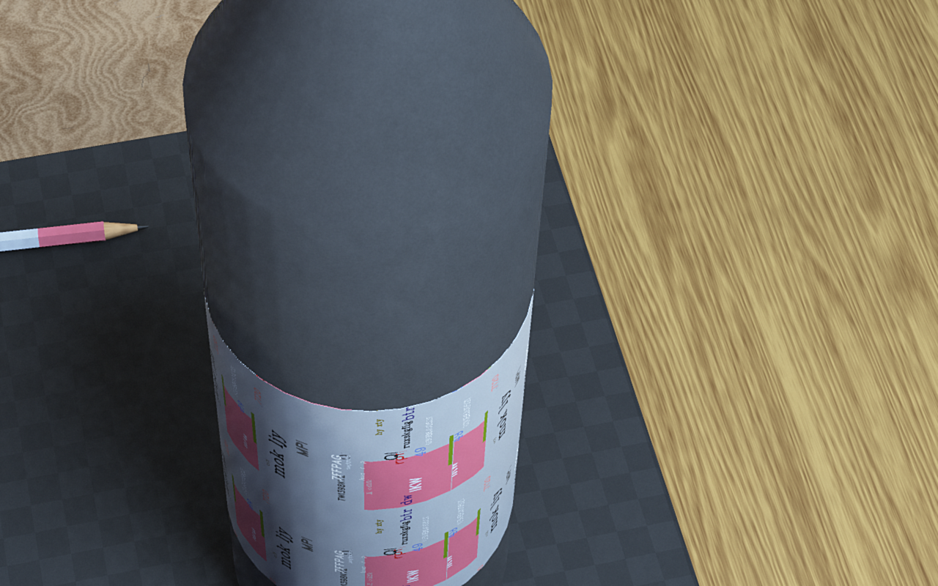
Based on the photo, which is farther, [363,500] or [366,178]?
[363,500]

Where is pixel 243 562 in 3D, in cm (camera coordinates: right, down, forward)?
(-6.9, 8.2, 69.8)

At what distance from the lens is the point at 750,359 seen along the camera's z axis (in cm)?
161.5

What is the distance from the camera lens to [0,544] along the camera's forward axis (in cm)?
73.2

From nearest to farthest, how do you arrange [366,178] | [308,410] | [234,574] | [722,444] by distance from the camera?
[366,178] < [308,410] < [234,574] < [722,444]

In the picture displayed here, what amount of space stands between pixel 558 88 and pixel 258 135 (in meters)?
1.245

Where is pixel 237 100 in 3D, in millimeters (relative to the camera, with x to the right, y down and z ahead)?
(-52, -44, 519)

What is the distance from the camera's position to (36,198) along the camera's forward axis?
0.810 metres

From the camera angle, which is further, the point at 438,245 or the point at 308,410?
the point at 308,410

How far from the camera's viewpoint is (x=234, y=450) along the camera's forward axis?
64.0 cm

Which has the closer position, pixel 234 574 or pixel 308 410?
pixel 308 410

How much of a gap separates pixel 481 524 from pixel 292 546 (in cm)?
5.5

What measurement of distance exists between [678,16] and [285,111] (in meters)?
1.313

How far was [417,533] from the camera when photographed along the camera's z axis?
642mm

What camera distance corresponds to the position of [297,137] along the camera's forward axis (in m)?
0.512

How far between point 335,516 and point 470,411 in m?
0.056

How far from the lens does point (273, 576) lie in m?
0.679

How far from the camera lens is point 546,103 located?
54.0 cm

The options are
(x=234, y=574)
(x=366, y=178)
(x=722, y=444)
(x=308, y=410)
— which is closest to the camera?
(x=366, y=178)

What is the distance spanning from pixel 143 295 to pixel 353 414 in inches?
8.73

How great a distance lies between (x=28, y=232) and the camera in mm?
793

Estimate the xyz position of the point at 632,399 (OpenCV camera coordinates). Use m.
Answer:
(0.055, 0.036, 0.771)

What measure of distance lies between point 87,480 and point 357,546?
14.0cm
